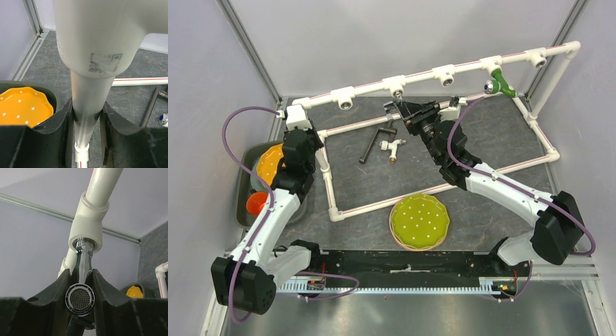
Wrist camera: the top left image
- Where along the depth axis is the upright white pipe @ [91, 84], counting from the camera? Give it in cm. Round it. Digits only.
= 7
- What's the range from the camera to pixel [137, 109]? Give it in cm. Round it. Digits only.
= 41
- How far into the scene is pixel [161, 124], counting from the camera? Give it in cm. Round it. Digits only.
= 38
